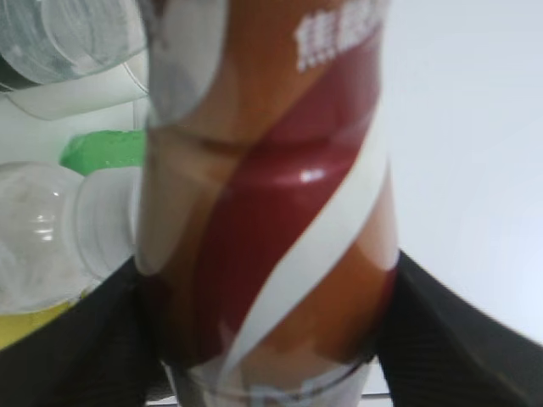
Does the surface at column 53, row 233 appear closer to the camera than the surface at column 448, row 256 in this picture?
Yes

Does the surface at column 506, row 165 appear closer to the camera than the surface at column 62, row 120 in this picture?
No

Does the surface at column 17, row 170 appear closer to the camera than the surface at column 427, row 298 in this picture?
No

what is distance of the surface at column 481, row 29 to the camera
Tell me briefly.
The camera is 44.1 cm from the surface at column 481, row 29.

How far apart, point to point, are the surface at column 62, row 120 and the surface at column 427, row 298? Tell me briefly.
The distance is about 31.9 cm.

